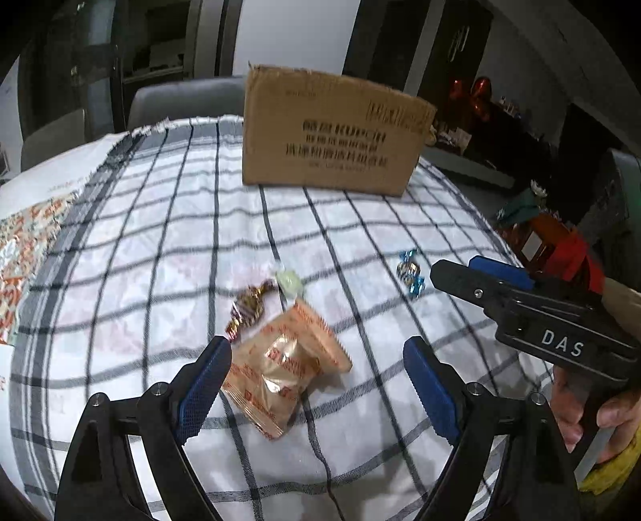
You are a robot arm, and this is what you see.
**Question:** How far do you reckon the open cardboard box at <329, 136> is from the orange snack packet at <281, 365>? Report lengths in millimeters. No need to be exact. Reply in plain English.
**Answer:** approx 249 millimeters

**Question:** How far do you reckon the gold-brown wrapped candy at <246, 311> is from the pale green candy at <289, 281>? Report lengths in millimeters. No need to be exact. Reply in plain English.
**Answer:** approx 46 millimeters

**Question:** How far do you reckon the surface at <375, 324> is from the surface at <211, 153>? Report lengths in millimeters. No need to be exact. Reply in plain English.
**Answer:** approx 368 millimeters

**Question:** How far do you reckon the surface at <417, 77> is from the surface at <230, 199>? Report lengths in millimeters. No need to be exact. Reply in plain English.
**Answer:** approx 2619 millimeters

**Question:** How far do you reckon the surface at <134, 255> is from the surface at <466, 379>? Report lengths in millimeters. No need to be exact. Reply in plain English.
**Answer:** approx 338 millimeters

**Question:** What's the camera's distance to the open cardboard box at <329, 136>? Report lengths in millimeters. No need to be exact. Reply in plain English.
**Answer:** Roughly 259 millimeters.

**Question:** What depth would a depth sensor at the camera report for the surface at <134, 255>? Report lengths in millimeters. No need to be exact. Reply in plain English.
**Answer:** It's 198 millimeters away.

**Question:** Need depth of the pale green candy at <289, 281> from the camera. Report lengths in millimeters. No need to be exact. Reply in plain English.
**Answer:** Roughly 203 millimeters.

